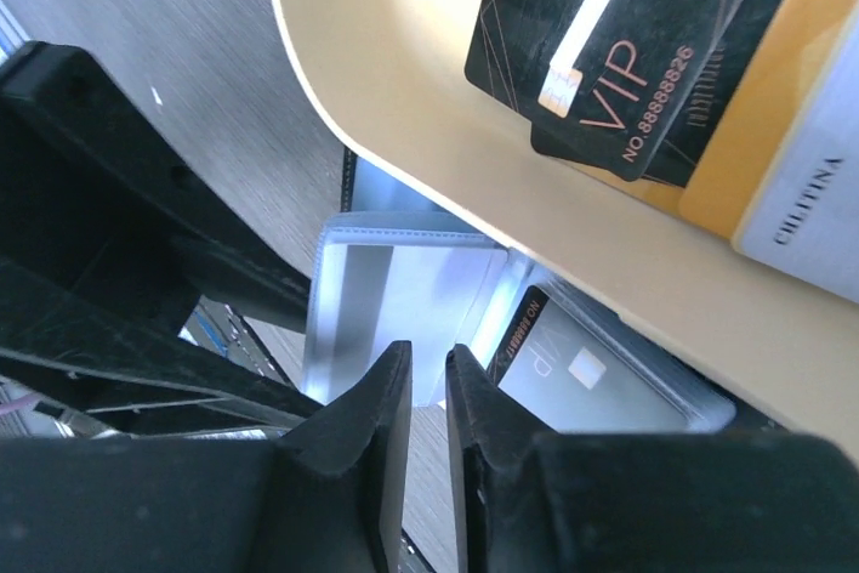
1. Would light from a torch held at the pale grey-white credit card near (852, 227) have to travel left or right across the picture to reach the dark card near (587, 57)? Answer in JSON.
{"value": "left"}
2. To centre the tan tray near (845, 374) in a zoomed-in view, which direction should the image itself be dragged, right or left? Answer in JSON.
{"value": "left"}
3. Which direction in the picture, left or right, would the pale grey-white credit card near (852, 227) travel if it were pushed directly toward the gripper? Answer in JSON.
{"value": "left"}
